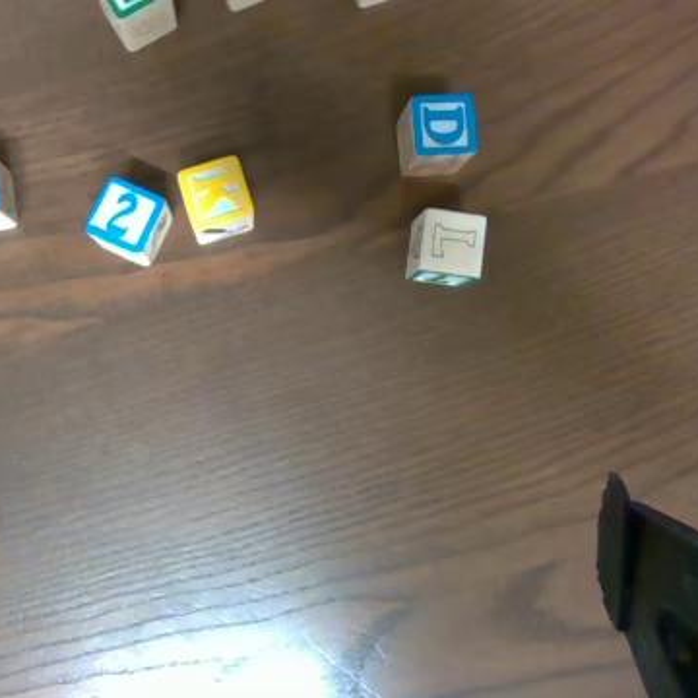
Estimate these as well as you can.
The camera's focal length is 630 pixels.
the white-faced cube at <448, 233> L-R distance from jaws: Right: 8.5 cm
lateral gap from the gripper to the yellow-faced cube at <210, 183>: Left: 2.9 cm
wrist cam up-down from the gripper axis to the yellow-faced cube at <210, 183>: Up: 1.8 cm
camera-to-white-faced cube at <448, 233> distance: 30.1 cm
